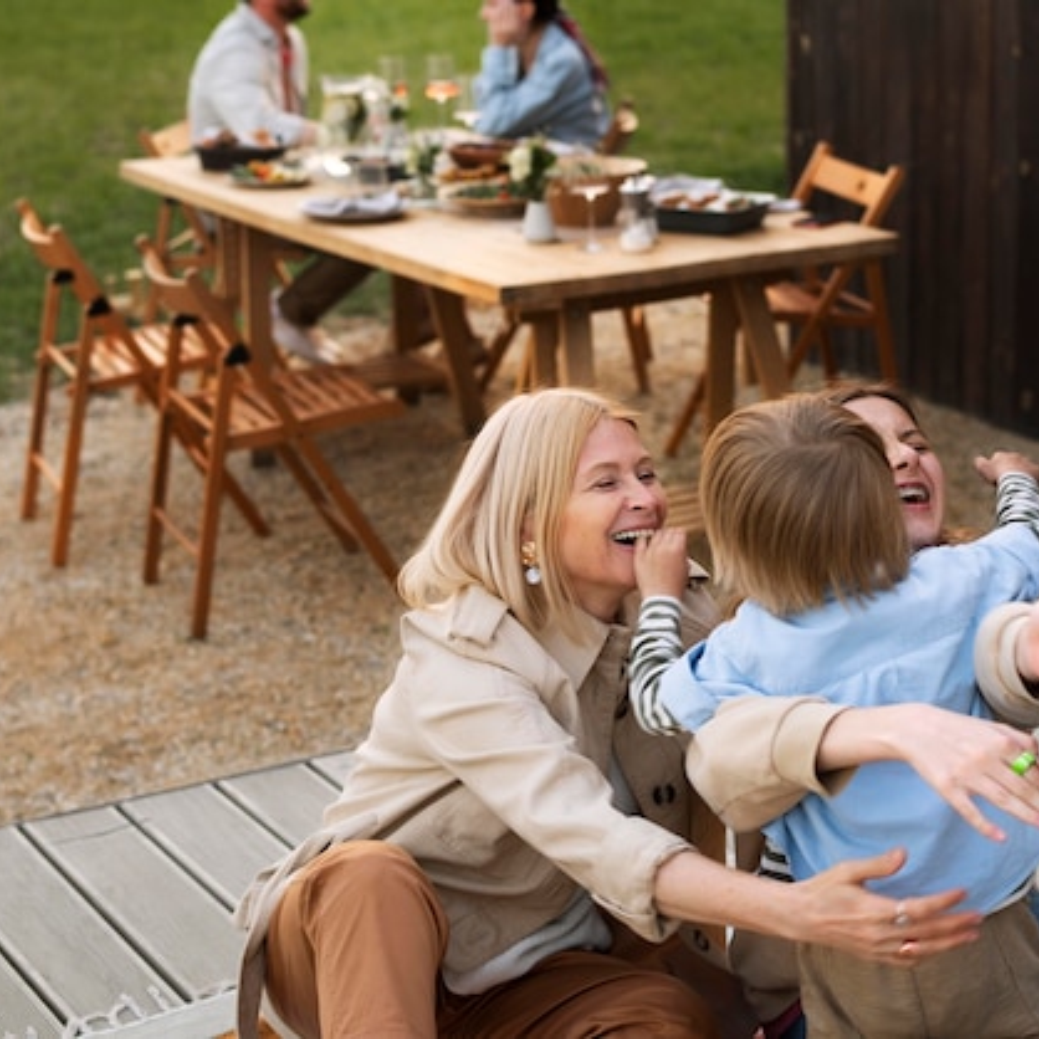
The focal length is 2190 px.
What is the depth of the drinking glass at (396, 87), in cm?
709.8
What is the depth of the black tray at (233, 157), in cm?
701.6
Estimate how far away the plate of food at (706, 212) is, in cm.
571.1
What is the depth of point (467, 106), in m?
7.227
